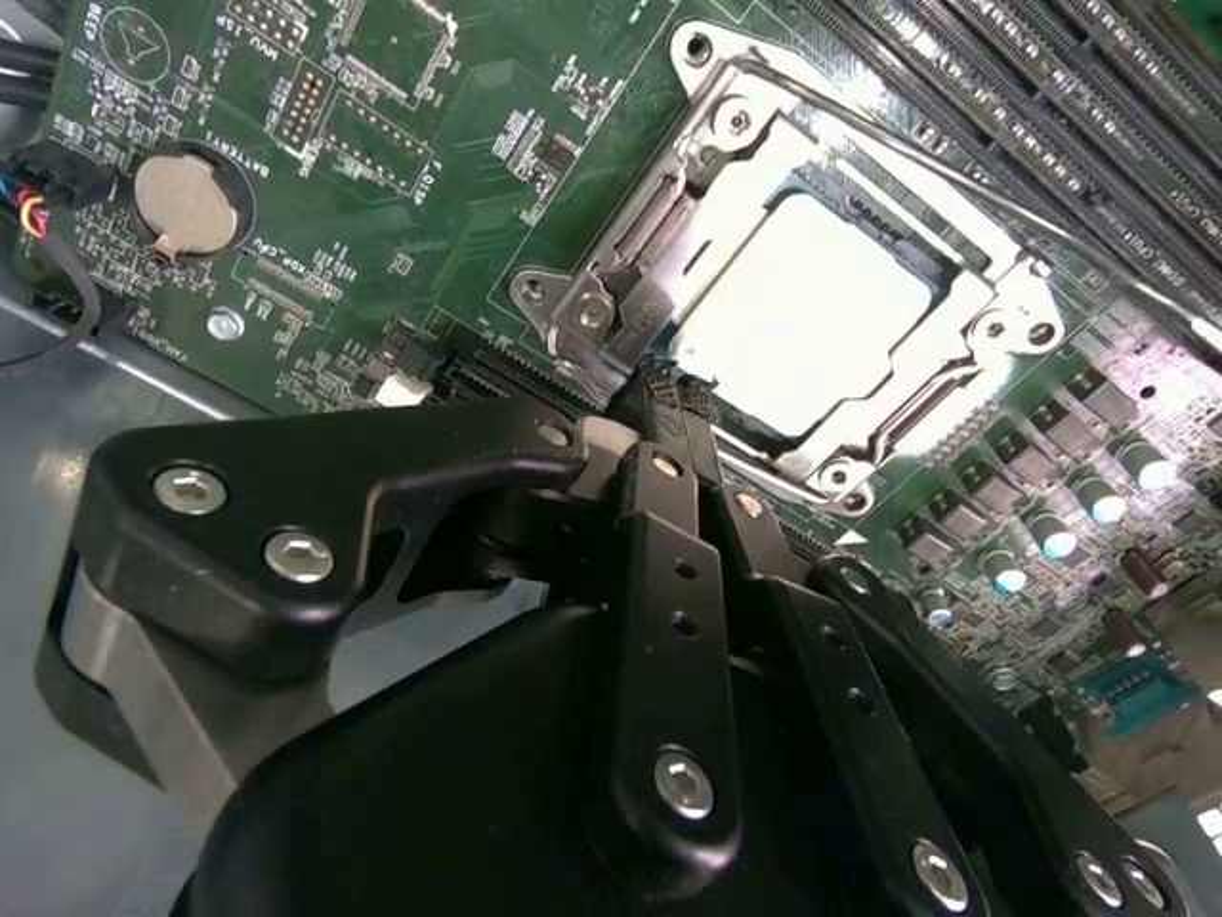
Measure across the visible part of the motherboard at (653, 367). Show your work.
Actual span ≈ 22.8 cm
Edge pixels: (191, 367), (1209, 367)
Span in the image = 1209 − 191 = 1018 px
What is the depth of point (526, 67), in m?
0.14
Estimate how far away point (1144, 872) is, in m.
0.08
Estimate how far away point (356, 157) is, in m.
0.15
